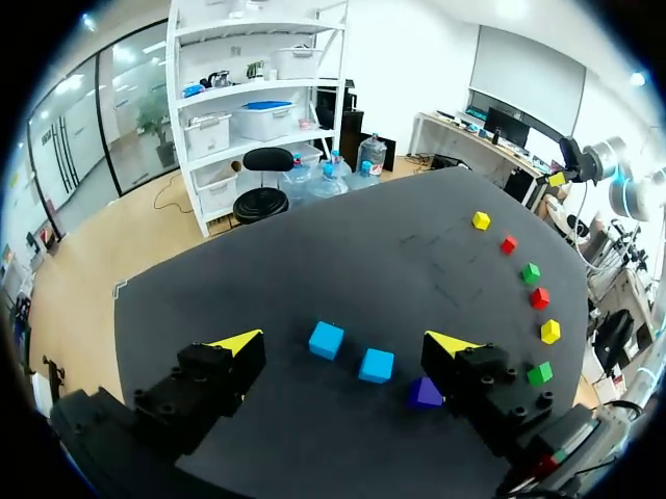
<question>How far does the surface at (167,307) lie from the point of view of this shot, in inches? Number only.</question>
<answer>9.4</answer>
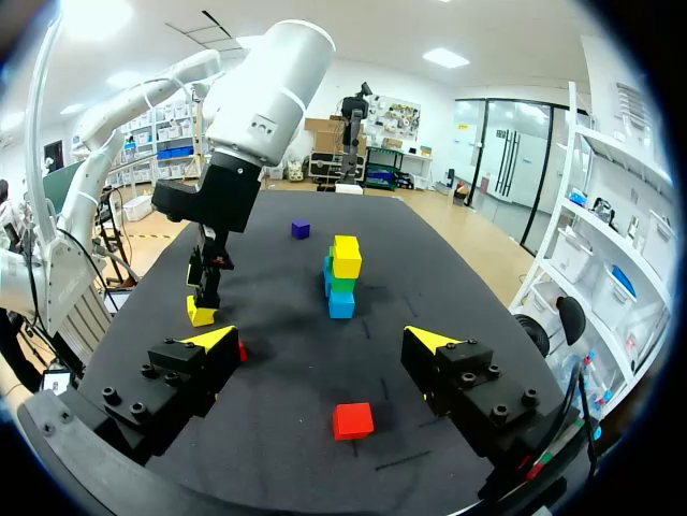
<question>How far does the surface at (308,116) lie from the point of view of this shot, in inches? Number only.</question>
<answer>144.6</answer>
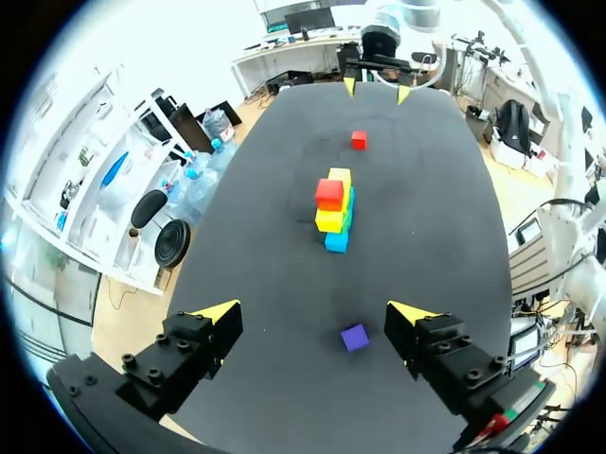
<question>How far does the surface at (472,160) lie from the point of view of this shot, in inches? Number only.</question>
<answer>13.8</answer>
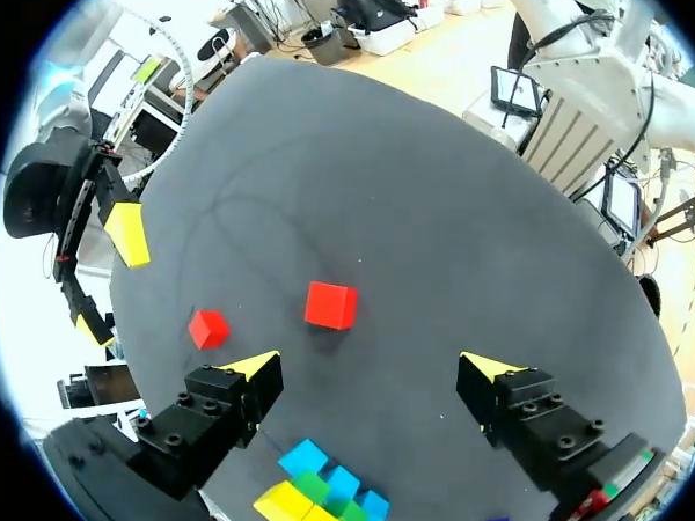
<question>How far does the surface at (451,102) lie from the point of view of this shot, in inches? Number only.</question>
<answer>39.2</answer>
